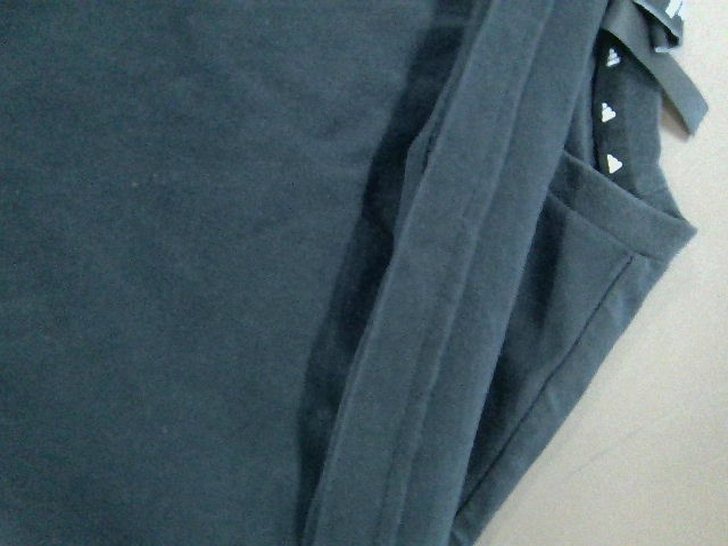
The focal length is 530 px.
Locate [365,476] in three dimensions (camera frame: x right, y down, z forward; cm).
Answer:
(0.0, 6.1, 15.8)

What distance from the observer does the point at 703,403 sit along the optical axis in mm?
196

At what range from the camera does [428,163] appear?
0.565 feet

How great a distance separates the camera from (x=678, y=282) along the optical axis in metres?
0.195

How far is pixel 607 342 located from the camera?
0.186m

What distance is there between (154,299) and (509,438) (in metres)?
0.126

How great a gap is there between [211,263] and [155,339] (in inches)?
1.15

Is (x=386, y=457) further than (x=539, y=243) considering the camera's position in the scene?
No

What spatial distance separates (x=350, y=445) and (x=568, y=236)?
0.103 metres

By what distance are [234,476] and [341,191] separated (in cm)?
9.7

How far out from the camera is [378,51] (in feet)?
0.587

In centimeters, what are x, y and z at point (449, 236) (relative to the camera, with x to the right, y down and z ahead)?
(2.6, -1.1, 16.5)

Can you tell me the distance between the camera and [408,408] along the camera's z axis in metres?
0.157

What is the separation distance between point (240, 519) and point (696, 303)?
0.178 metres

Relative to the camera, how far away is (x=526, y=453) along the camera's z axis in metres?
0.180

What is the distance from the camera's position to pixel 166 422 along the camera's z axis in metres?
0.162

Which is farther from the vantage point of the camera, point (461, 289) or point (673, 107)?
point (673, 107)

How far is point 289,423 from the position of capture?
169mm

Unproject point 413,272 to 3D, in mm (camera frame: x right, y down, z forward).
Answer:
(15, 0, 164)

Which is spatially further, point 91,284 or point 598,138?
point 598,138

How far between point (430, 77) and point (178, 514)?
0.163m
